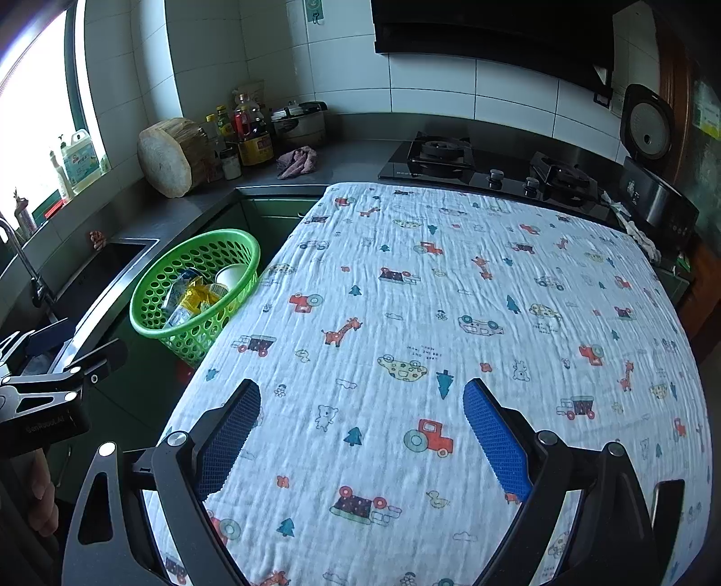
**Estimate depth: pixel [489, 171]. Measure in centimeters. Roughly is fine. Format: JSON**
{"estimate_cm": 69}

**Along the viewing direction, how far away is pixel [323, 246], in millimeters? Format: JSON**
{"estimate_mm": 436}

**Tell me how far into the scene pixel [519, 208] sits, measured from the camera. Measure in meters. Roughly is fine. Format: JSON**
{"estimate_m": 0.50}

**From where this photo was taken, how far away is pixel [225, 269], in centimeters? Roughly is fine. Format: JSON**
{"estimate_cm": 44}

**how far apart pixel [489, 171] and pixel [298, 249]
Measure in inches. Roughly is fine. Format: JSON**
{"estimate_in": 25}

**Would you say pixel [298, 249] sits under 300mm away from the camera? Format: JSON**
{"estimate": false}

